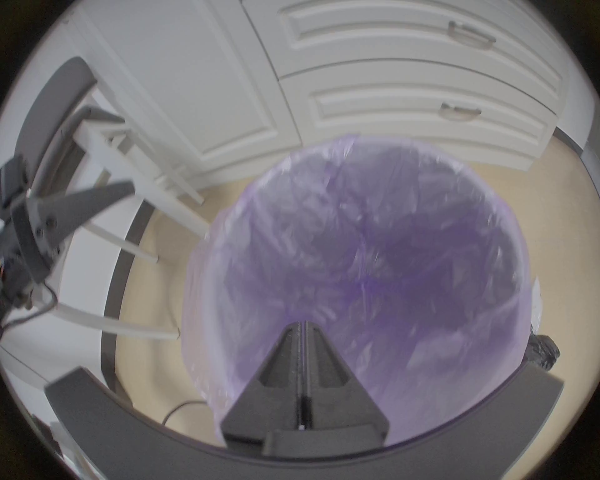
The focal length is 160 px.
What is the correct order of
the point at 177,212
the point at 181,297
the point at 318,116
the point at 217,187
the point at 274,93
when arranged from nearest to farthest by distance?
the point at 177,212
the point at 274,93
the point at 318,116
the point at 181,297
the point at 217,187

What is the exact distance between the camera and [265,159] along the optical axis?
0.47 metres

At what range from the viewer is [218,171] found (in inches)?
20.66

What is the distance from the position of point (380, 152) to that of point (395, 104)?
0.30 meters

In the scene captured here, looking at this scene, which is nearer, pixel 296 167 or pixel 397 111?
pixel 296 167

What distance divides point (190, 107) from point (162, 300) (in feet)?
2.03

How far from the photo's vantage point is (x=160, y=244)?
592mm

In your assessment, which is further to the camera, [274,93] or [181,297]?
[181,297]

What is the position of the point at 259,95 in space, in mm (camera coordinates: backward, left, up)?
(-280, 90, 321)

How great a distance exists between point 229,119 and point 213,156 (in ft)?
0.52

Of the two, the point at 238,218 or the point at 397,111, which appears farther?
the point at 397,111

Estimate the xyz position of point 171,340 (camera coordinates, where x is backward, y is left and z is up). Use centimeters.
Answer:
(-37.3, 40.4, -31.5)

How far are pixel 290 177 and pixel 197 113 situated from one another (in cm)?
42.4

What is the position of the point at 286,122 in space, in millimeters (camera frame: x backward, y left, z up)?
(-341, 33, 287)

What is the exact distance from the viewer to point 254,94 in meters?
0.28

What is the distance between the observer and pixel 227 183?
0.58 m

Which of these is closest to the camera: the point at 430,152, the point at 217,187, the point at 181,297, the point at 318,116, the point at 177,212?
the point at 430,152

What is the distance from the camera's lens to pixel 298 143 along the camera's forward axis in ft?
1.30

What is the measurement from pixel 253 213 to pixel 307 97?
329mm

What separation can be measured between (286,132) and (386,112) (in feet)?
0.80

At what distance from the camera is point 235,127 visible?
1.177 ft

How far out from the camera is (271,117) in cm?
33.1

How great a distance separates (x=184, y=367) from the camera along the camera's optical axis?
324mm
